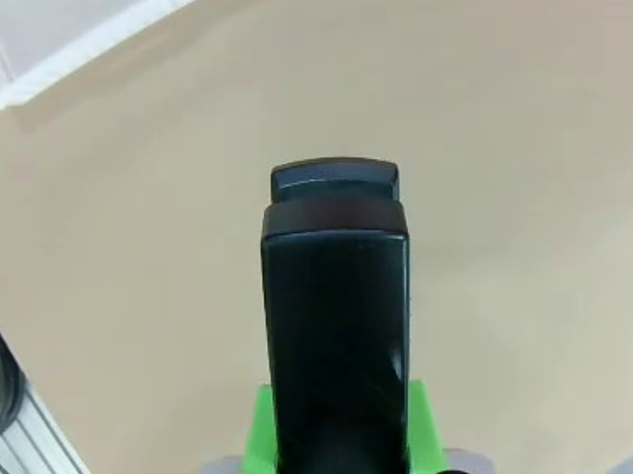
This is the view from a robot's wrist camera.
- Depth estimate for the spot at pixel (x=386, y=303), please. [centimeters]
- 10.5cm from the camera.
- What's the distance to the spot at pixel (x=359, y=336) from the camera position in centimeters?
- The spot at pixel (x=359, y=336) sits about 10.7cm away.
- Which lies at the greater depth: the spot at pixel (x=158, y=19) or the spot at pixel (x=275, y=459)?
- The spot at pixel (x=158, y=19) is the farther one.
- From the camera, how far is the spot at pixel (x=457, y=253) in centimeters?
- That's 44.9cm.
- distance from camera to the spot at pixel (x=594, y=376) in centimeters?
- 46.9cm or so.
